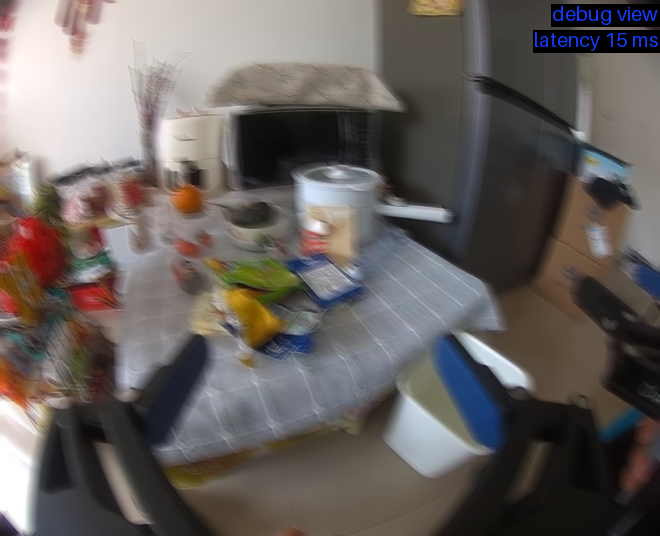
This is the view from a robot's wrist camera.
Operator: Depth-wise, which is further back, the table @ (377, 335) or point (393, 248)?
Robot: point (393, 248)
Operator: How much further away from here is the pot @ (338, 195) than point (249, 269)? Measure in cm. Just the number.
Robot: 12.3
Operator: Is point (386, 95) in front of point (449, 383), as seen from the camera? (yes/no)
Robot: no
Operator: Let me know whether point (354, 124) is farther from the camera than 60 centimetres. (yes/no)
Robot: yes
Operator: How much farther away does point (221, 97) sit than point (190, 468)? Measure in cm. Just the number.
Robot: 27.6
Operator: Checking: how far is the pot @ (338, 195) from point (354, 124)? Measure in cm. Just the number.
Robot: 32.0
